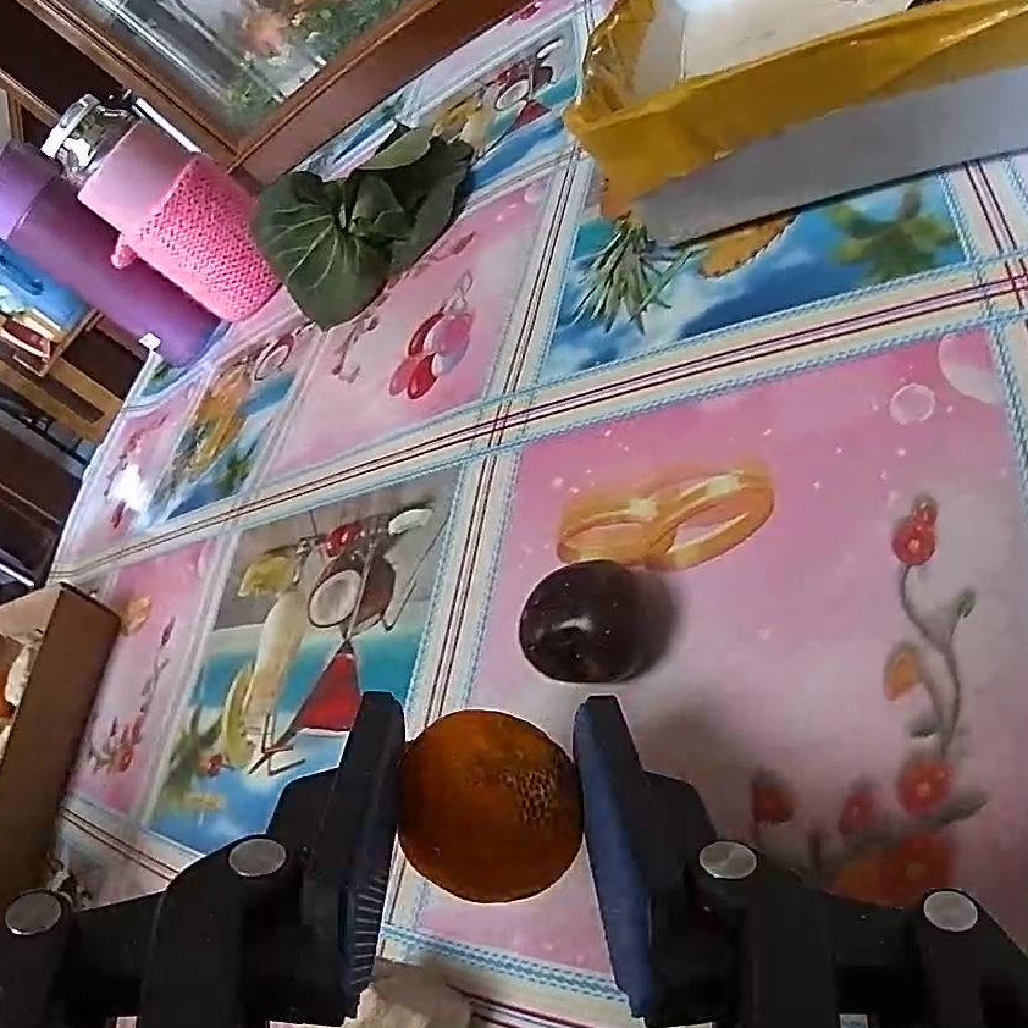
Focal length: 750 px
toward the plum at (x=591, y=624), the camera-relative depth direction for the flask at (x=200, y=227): closer
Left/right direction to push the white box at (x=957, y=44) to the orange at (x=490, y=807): left.
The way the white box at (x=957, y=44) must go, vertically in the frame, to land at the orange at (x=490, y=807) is down.
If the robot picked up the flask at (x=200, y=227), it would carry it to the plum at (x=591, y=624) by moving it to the right in the frame.
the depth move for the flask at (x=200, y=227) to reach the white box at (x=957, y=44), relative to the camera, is closer
